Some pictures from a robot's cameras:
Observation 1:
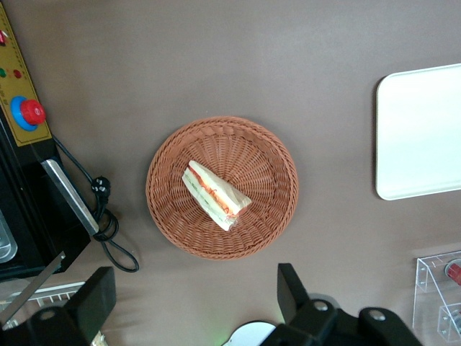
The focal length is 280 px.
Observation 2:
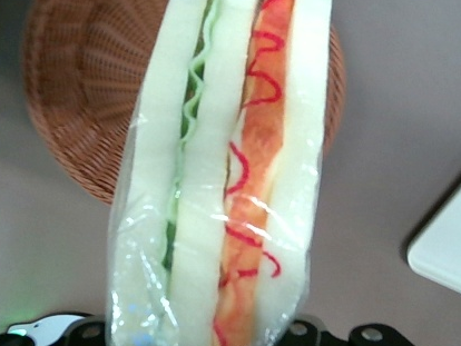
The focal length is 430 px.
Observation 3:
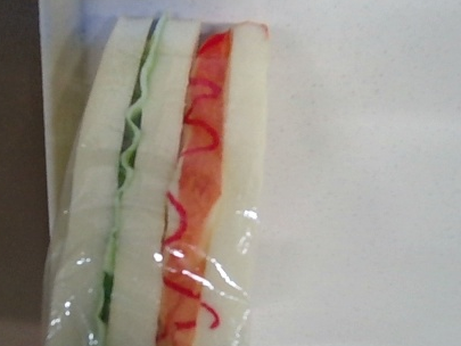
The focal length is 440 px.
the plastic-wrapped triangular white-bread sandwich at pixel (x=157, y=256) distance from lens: 110 mm
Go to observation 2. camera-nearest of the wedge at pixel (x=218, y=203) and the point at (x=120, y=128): the wedge at pixel (x=218, y=203)
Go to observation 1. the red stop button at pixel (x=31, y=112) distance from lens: 463 mm
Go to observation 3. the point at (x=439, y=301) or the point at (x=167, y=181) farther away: the point at (x=439, y=301)
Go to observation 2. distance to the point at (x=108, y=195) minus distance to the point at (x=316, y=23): 322 mm
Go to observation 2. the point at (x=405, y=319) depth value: 603 mm
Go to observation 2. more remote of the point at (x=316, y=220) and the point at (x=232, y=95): the point at (x=316, y=220)
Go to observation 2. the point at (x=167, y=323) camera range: 111 mm
